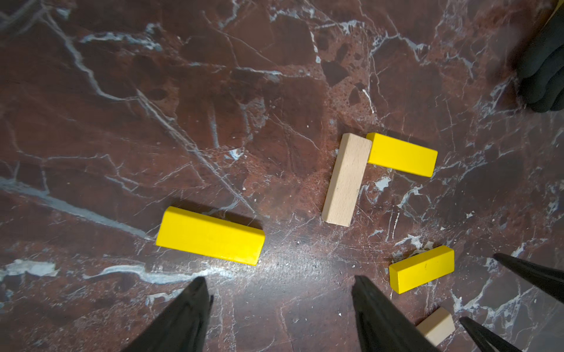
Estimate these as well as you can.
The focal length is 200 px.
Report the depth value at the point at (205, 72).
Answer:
174 millimetres
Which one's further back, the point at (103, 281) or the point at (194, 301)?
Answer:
The point at (103, 281)
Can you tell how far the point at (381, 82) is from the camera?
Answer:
219 millimetres
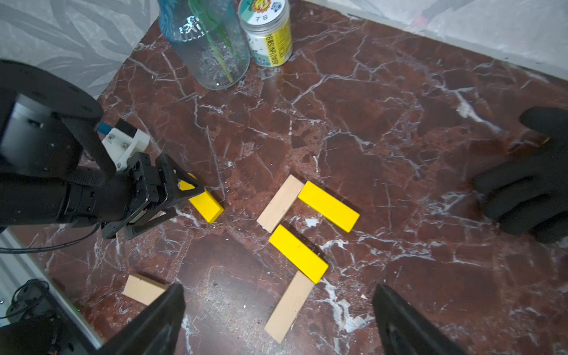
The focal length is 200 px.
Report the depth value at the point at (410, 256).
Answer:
284 millimetres
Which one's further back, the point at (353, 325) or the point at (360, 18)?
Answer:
The point at (360, 18)
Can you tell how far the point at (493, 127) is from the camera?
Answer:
304 millimetres
